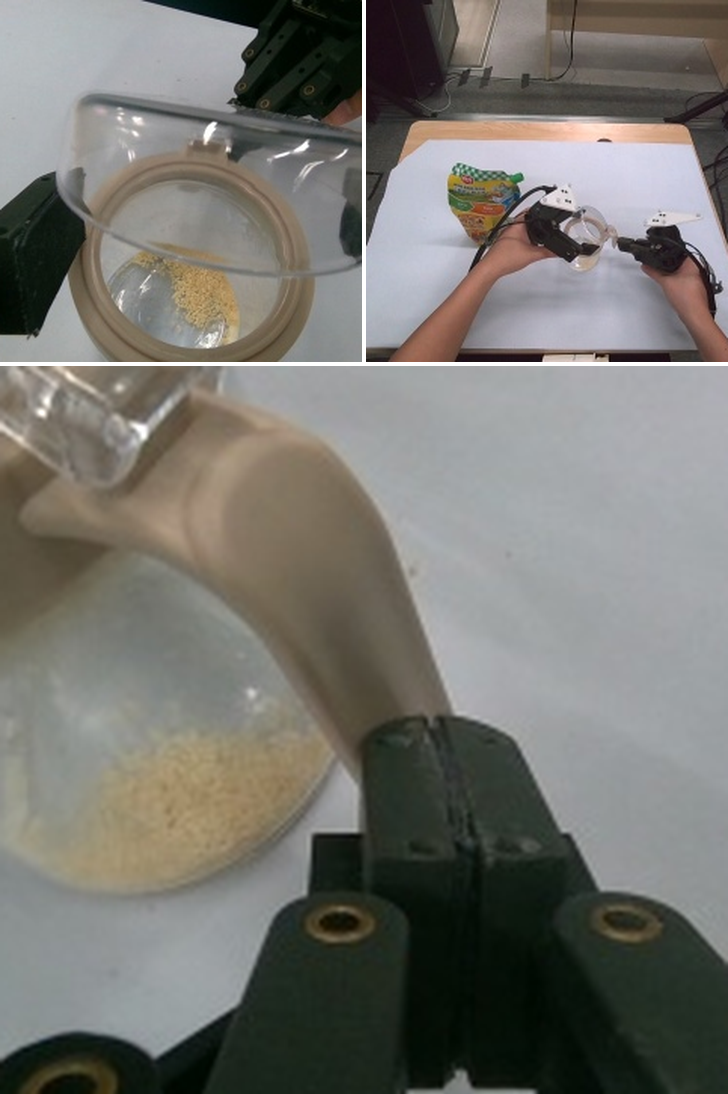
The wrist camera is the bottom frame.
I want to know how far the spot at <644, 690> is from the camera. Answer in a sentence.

It's roughly 6.1 inches from the lens.

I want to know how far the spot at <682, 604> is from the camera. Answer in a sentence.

It's roughly 6.4 inches from the lens.

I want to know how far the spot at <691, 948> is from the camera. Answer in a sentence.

It's roughly 2.6 inches from the lens.

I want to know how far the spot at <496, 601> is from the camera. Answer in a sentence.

It's roughly 6.8 inches from the lens.

